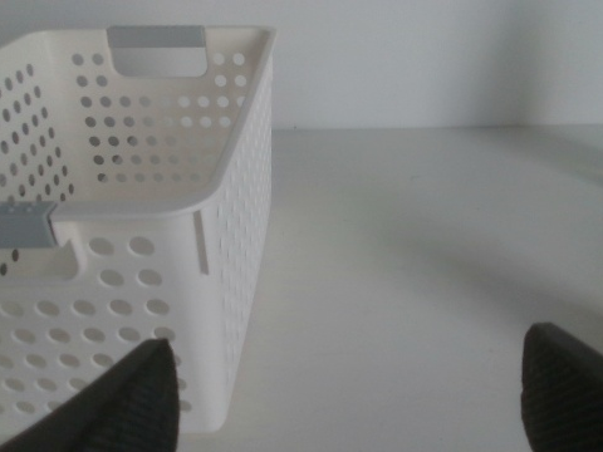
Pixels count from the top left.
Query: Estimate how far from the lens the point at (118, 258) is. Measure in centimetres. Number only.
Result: 22.6
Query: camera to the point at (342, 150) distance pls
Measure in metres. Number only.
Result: 0.591
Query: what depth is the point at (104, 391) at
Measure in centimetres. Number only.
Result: 9.4
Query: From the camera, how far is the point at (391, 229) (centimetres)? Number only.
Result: 45.3
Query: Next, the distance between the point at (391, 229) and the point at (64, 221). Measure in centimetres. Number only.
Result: 28.7
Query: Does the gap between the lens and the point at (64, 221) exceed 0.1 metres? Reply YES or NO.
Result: YES
